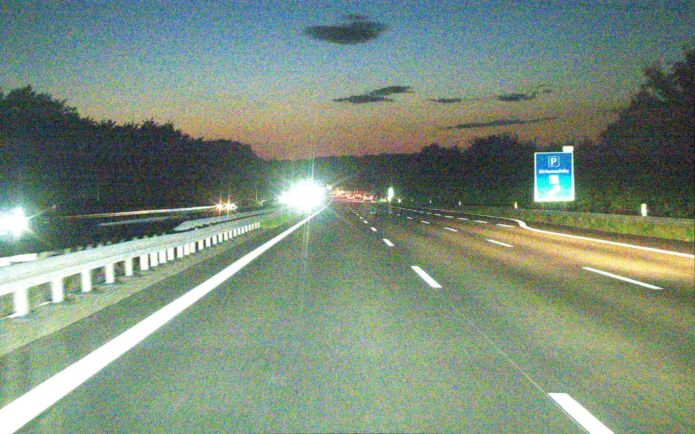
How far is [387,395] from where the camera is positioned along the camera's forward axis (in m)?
9.59

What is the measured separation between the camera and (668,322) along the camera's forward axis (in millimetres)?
15317

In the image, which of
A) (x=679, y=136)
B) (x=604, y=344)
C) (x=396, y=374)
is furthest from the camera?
(x=679, y=136)

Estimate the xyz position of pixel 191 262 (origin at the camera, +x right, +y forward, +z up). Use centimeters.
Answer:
(-349, 2820, -114)

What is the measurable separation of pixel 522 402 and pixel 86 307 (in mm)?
9228

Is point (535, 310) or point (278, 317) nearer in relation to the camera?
point (278, 317)

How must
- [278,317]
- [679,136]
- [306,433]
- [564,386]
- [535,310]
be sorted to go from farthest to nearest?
[679,136] > [535,310] > [278,317] > [564,386] > [306,433]

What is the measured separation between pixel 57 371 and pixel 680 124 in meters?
47.7

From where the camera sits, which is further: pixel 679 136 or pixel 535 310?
pixel 679 136

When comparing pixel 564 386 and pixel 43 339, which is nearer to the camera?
pixel 564 386

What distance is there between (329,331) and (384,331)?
62 cm

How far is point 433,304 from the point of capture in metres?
17.6

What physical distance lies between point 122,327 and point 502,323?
4.58 meters

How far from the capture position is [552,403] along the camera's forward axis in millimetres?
9331

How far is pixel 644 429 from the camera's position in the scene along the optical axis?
8.30 meters

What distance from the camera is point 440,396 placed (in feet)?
31.4

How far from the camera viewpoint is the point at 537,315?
1620 centimetres

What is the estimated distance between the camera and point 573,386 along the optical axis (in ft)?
33.3

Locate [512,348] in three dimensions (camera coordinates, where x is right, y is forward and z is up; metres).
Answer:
(1.70, 12.65, -1.38)

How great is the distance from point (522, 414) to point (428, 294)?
10525 mm

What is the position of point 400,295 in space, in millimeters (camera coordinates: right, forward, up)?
(841, 18999, -1267)

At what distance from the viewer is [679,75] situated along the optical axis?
56.8 m

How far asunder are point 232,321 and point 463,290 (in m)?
6.07
